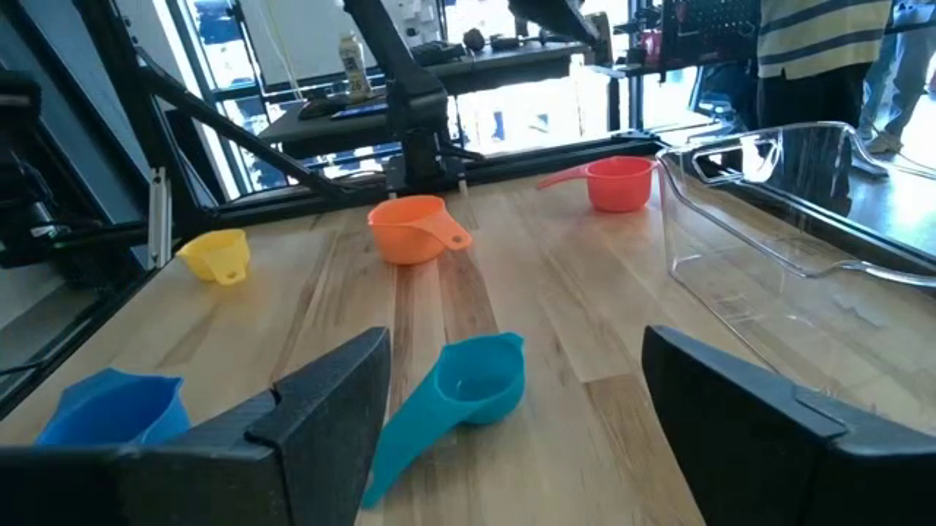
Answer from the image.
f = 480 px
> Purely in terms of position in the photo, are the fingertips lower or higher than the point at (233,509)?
In the photo, the fingertips appear higher than the point at (233,509).
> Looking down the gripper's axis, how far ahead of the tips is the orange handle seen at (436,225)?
Approx. 37.3 cm.
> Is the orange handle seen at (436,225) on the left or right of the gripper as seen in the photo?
I'm going with left.
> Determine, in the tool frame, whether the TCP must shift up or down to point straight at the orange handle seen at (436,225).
Move the gripper down.
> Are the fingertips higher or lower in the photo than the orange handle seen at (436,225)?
In the photo, the fingertips appear lower than the orange handle seen at (436,225).
